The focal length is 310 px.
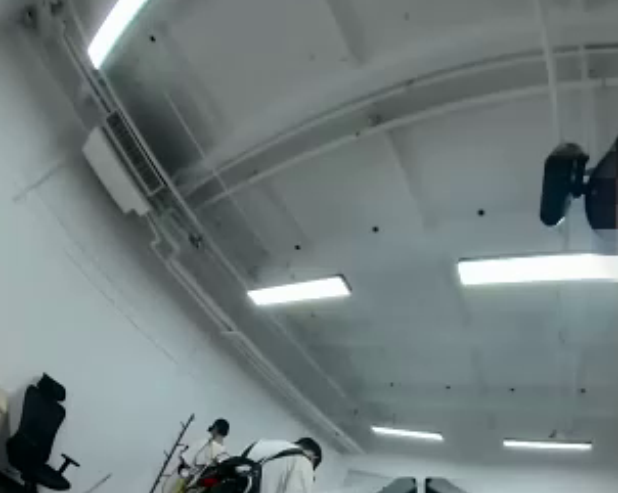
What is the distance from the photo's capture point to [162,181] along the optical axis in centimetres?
310.6

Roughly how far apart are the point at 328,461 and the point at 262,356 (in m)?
2.938

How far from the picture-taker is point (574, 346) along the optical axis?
250.6cm

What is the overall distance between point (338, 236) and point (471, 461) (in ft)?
14.453

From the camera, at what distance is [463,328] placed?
3228 mm

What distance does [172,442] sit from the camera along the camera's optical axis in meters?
3.299

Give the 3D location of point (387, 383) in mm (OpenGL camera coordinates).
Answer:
(1272, -2352, -4878)

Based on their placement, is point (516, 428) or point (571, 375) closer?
point (571, 375)

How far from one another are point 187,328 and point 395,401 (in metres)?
3.722

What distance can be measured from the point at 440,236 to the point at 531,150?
1.113 m

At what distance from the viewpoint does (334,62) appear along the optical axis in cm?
223.5

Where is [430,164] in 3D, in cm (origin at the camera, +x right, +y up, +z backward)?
(92.4, 69.0, -239.0)

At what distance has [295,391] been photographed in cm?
412.6

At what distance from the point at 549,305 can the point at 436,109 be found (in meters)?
2.212

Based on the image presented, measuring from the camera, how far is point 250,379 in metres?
4.368

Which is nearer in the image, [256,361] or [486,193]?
[486,193]

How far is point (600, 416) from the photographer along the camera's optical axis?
2.747 metres

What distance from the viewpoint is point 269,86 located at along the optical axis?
8.507 feet

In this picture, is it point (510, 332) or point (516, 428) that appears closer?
point (510, 332)

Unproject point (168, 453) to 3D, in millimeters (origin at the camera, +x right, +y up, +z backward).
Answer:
(-1822, -2257, -3220)

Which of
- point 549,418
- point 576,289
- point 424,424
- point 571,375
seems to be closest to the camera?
point 576,289

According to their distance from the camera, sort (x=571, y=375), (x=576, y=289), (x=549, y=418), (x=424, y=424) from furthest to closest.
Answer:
(x=424, y=424)
(x=549, y=418)
(x=571, y=375)
(x=576, y=289)

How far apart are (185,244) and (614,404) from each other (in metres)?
6.033
